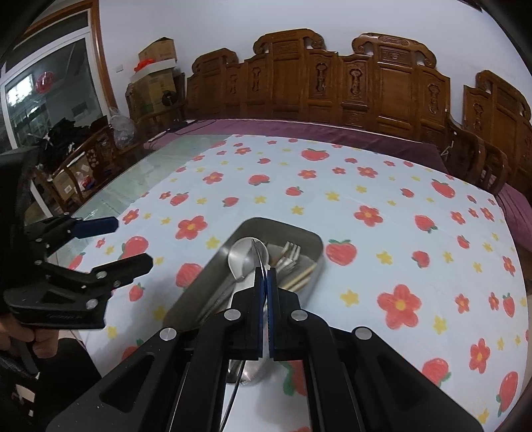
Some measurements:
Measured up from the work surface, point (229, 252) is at 38 mm.
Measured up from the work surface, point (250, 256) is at 29 mm.
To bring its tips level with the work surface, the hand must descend 136 mm.
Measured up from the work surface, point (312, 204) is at 0 mm.
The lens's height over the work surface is 250 mm.
